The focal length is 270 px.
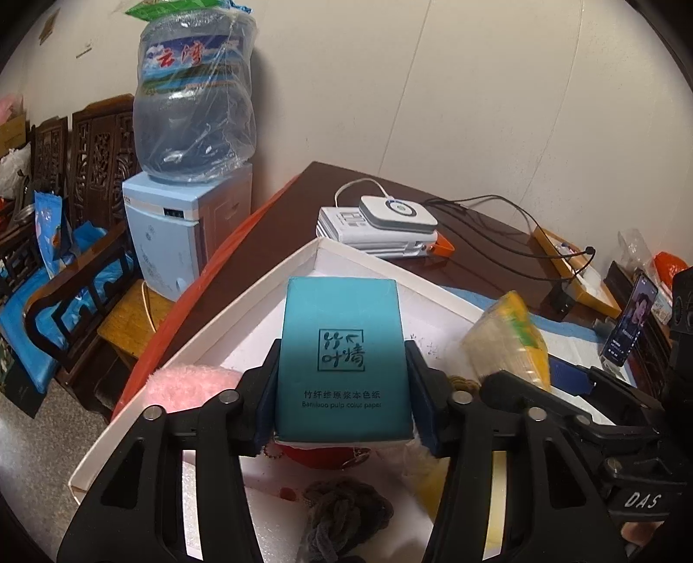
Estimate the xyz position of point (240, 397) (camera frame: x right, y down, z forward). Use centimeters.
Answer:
(-3.3, 3.6, 7.5)

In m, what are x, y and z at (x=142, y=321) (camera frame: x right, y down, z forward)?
(-0.549, 0.104, 0.574)

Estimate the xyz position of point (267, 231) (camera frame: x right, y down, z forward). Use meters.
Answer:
(-0.097, -0.067, 0.327)

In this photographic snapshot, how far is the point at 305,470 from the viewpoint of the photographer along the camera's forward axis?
0.14 metres

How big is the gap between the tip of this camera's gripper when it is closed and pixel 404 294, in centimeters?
14.6

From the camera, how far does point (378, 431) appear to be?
8.2cm

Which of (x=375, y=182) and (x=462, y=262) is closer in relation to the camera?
(x=462, y=262)

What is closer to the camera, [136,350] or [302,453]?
[302,453]

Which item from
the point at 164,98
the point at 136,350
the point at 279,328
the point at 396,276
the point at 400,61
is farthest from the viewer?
the point at 136,350

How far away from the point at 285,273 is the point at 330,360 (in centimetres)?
15.0

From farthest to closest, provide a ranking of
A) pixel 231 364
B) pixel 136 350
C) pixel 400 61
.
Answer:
pixel 136 350
pixel 400 61
pixel 231 364

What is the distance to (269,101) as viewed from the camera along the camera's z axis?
0.54m

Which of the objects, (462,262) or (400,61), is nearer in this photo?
(462,262)

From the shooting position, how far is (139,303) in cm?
61.0

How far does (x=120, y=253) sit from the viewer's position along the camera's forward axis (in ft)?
1.85

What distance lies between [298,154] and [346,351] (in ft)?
2.12

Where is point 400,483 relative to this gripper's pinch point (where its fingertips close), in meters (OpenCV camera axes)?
(0.039, 0.099, 0.008)

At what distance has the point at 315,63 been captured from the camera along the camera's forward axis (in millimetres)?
465

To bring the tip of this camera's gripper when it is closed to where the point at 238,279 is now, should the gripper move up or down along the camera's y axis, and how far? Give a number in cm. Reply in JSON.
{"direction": "up", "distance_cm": 3.8}

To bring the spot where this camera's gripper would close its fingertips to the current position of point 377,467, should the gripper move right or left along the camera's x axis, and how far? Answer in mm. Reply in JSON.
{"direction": "right", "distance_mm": 23}

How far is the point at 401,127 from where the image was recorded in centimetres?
54.2

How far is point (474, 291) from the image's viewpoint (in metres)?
0.33

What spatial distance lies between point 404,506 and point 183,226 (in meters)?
0.56

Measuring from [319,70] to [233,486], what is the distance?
695 millimetres

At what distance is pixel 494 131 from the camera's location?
19.36 inches

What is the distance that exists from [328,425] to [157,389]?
8.8 centimetres

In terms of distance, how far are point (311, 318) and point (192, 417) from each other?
0.195ft
